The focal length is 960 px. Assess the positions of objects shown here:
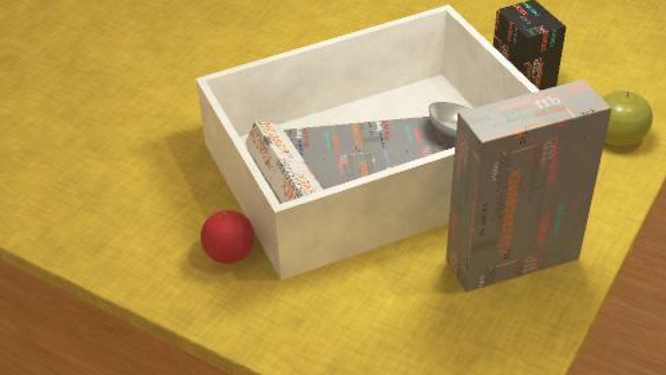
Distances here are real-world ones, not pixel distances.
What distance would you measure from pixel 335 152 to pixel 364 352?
34.1 cm

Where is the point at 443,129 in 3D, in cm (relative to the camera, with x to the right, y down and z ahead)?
(15.1, -8.0, 134.5)

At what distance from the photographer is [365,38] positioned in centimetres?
141.1

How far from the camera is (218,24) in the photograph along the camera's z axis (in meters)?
1.656

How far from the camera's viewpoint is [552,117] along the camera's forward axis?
106.1cm

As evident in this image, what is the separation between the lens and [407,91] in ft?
4.897

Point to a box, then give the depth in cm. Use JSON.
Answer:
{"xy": [524, 182], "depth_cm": 110.0}

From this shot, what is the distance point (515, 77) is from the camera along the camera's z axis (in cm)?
131.7

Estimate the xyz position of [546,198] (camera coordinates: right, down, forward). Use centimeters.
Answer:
(24.4, 1.3, 113.2)

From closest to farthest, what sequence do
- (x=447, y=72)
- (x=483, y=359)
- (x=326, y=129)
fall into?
(x=483, y=359)
(x=326, y=129)
(x=447, y=72)

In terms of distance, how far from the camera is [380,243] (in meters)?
1.252

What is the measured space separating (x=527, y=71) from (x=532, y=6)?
9.9cm

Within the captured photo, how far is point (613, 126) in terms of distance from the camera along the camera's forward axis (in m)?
1.347

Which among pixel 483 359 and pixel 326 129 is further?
pixel 326 129

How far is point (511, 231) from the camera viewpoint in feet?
3.766

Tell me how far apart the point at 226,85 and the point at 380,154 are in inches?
9.39

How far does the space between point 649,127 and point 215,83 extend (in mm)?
598

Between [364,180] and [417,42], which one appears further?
[417,42]
